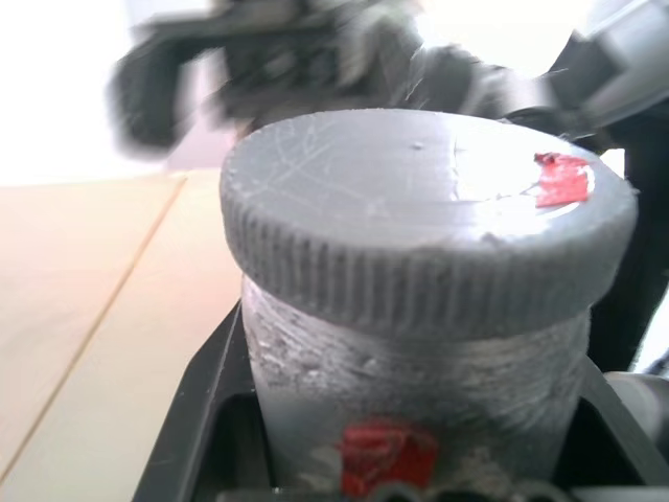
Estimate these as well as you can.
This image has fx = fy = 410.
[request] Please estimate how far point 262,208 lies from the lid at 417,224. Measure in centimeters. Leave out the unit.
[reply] 2.0
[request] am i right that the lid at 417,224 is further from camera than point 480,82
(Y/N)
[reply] N
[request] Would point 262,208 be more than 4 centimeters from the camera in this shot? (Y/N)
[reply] Y
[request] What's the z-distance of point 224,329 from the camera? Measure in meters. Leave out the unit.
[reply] 0.073
